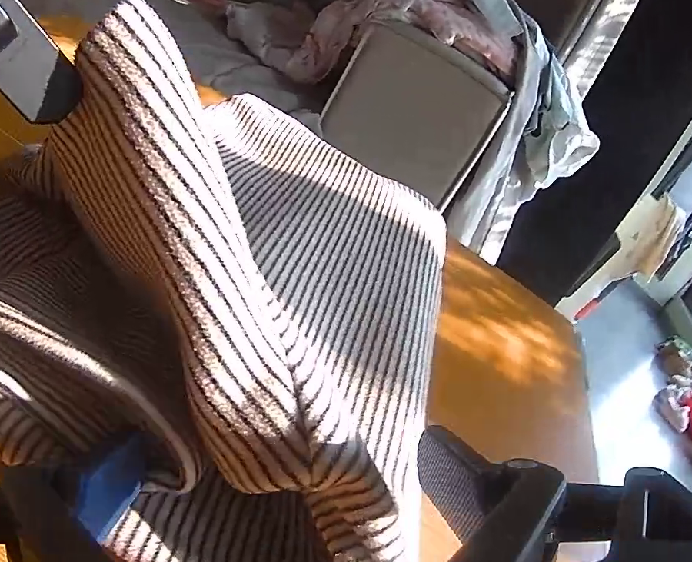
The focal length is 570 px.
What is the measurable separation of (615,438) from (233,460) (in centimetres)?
185.5

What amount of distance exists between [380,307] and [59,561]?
0.660 ft

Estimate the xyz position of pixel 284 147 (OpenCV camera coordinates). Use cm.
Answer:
(-3.6, -8.0, 33.6)

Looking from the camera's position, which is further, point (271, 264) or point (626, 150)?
point (626, 150)

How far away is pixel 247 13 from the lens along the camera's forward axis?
103.0 cm

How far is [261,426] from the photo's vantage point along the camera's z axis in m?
0.13

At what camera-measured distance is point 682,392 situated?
2.23m

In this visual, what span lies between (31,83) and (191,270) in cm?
6.5

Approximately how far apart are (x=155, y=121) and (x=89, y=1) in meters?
1.04

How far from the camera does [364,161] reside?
879mm

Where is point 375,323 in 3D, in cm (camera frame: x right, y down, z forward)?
(1.3, 1.8, 24.3)

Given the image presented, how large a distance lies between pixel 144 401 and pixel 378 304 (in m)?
0.14

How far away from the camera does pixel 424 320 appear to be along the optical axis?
0.27m

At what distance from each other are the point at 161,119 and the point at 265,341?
2.31 inches

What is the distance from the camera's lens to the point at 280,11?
1095mm

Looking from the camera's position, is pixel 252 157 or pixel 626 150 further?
pixel 626 150

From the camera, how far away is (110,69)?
0.13 meters

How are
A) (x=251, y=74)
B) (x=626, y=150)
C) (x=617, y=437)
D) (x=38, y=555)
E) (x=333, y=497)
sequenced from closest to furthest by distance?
(x=38, y=555), (x=333, y=497), (x=251, y=74), (x=626, y=150), (x=617, y=437)

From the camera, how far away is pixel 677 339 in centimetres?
287.2

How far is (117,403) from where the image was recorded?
126mm

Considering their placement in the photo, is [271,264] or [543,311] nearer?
[271,264]

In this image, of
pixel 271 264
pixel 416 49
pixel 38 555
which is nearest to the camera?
pixel 38 555

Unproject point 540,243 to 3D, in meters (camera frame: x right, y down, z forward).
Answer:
(0.475, -0.093, 1.342)
